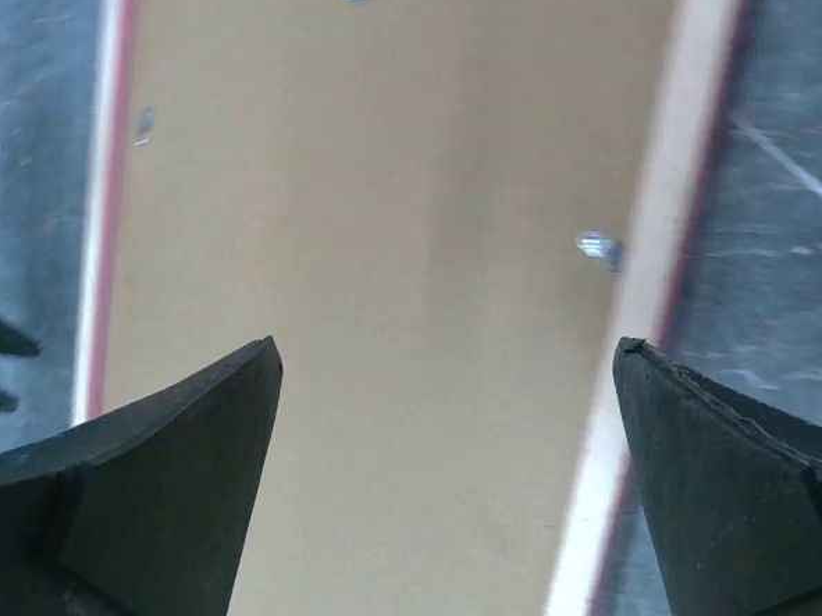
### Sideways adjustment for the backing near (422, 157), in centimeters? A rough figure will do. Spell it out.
One centimetre to the left

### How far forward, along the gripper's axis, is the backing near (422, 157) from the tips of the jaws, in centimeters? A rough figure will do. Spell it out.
Thirteen centimetres

